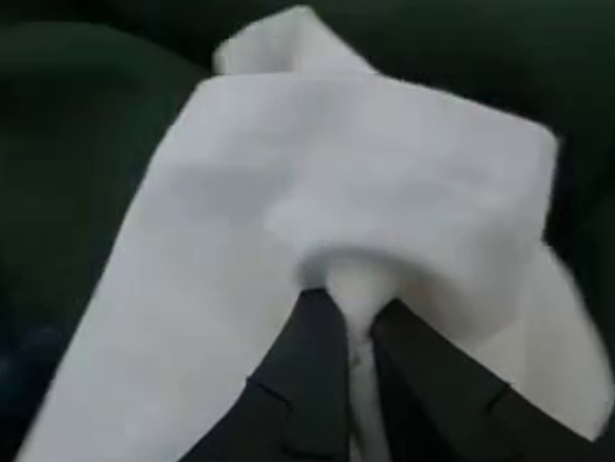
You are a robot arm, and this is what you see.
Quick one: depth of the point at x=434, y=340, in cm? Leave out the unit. 8.9
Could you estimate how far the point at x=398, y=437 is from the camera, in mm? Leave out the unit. 85
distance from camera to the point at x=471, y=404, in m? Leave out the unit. 0.071
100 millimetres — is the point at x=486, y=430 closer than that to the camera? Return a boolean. True
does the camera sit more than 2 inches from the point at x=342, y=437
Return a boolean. True
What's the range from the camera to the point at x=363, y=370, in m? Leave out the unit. 0.092
